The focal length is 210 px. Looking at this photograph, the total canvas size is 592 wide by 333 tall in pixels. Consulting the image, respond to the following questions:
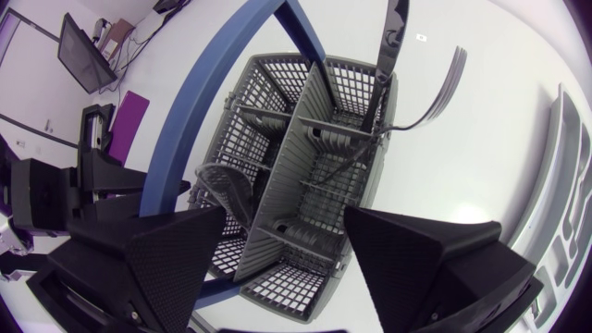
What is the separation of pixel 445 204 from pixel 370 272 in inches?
8.04

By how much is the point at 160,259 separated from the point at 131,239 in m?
0.014

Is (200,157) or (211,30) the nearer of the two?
(200,157)

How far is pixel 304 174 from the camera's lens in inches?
9.32

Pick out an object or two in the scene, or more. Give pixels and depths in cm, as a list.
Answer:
- black knife (393, 37): 11.7 cm
- fork (441, 96): 8.8 cm

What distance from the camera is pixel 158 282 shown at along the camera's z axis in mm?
44

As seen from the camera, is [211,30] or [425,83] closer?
[425,83]

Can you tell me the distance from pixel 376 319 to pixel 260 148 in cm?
27.8

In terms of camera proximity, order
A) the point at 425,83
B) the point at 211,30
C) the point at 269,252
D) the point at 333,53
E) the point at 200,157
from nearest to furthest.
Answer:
the point at 269,252, the point at 425,83, the point at 333,53, the point at 200,157, the point at 211,30

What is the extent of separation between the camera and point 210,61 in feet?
0.242

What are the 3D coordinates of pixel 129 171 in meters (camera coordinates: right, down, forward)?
(-0.112, 0.011, 0.118)

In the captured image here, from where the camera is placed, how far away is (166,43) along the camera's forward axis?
56.3cm

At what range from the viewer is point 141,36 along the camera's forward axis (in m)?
0.732

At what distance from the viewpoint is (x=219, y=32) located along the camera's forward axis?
0.257 ft

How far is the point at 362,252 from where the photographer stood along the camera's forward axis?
86 millimetres

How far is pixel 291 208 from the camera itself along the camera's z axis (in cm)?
23.3

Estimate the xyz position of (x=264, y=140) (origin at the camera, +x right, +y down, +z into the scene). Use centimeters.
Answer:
(-2.9, -2.0, 26.3)

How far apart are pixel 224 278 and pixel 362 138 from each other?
0.543ft
